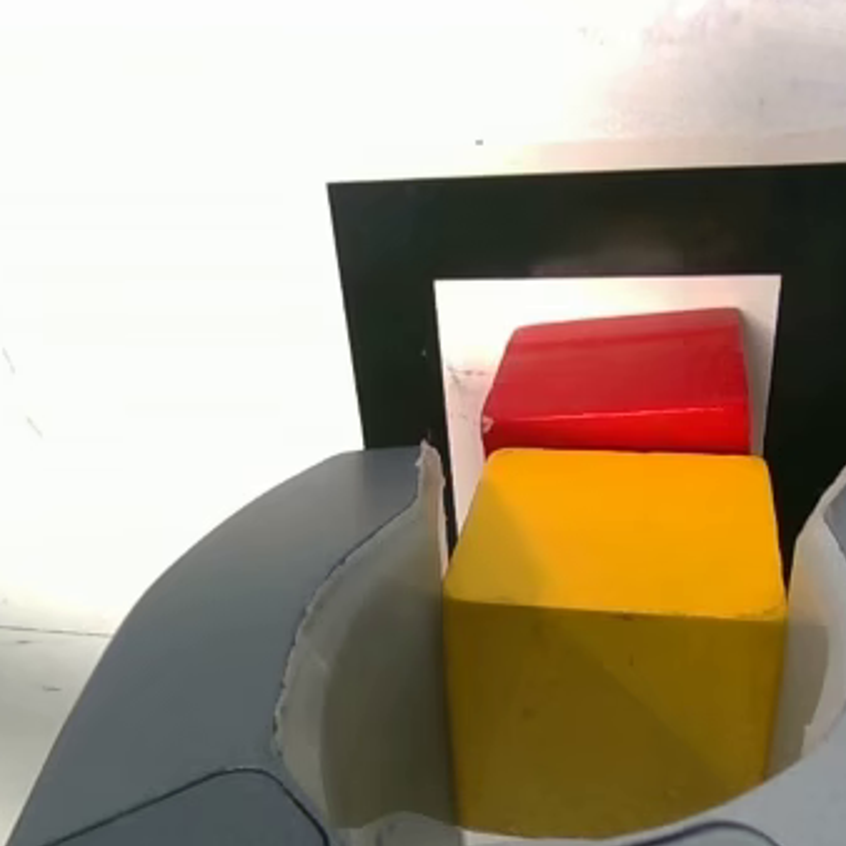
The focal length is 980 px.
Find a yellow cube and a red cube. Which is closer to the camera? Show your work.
Yellow cube: at (611, 634), depth ≈ 11.2 cm
Red cube: at (624, 386), depth ≈ 15.2 cm
Compare the depths: 11.2 < 15.2
Closer: yellow cube
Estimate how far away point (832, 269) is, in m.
0.165
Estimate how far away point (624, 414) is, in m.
0.144
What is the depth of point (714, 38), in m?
0.150
